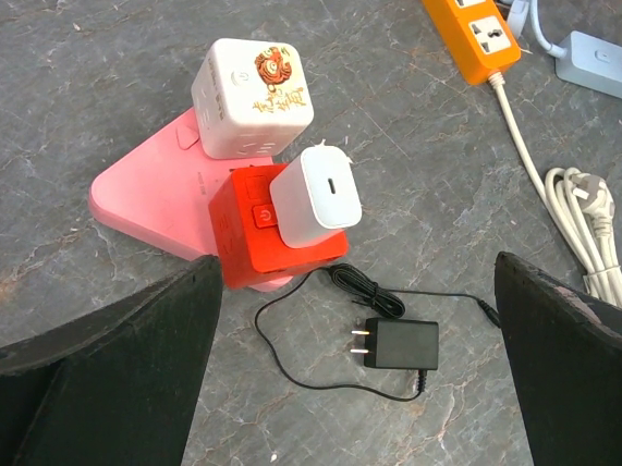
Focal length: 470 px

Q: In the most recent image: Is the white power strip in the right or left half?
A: right
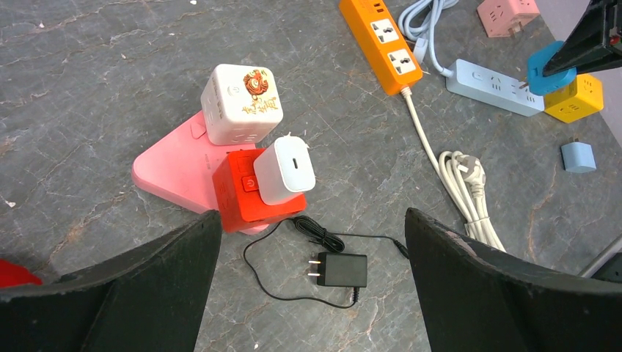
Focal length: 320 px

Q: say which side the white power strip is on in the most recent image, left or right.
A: right
